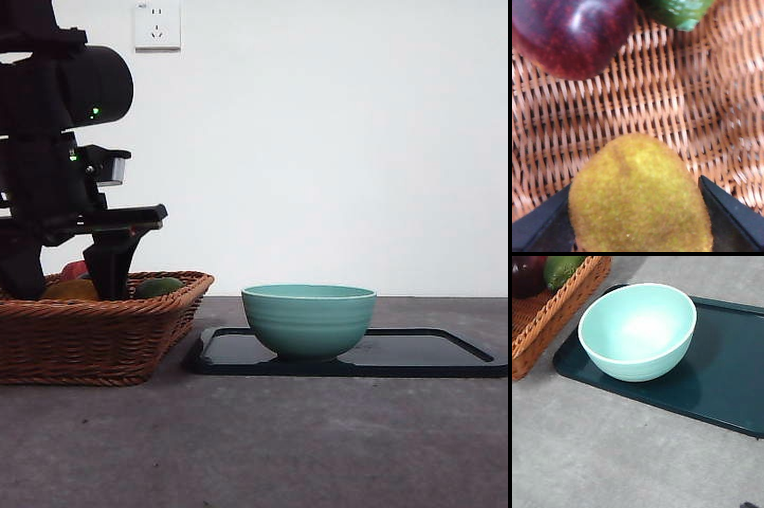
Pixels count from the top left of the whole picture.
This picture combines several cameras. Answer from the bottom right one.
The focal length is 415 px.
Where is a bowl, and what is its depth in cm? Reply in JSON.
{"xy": [638, 330], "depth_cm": 47.1}
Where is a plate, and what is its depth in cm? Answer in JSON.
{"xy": [743, 373], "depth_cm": 41.9}
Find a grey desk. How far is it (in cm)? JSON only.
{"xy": [559, 502], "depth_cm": 38.5}
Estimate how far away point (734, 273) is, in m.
0.52
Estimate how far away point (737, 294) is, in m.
0.50
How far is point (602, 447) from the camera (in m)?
0.41
